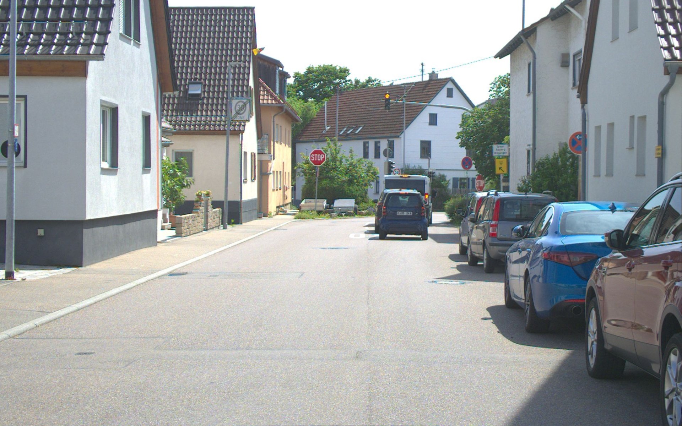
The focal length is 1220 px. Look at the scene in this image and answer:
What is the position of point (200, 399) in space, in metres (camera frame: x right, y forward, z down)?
(-1.01, 8.91, 1.39)

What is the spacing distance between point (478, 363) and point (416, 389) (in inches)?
62.0

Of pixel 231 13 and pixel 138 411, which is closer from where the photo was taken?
pixel 138 411

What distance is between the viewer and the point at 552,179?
37.8 meters

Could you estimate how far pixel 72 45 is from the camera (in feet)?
74.8

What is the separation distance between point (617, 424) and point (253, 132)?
43.1 m

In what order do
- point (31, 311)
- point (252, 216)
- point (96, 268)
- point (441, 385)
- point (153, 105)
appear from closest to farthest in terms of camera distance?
point (441, 385) → point (31, 311) → point (96, 268) → point (153, 105) → point (252, 216)

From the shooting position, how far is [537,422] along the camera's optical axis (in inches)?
320

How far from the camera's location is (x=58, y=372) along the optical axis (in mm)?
10479

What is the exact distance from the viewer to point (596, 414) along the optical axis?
8.55 metres

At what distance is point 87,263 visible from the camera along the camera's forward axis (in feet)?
75.3

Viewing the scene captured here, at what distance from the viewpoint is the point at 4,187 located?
22865mm

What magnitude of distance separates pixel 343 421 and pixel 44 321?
274 inches

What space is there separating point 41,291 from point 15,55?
6.50 meters

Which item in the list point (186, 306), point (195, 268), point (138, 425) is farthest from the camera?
point (195, 268)

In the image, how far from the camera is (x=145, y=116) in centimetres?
2752

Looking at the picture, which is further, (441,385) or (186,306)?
(186,306)

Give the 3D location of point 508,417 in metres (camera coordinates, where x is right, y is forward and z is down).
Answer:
(1.17, 8.36, 1.42)

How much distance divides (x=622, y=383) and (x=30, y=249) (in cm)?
1550

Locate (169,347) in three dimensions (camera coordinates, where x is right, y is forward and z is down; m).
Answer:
(-1.69, 12.14, 1.38)

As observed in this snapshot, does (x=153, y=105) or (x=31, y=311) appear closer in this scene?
(x=31, y=311)

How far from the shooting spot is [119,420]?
8196 millimetres

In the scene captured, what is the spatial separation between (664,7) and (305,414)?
1672cm
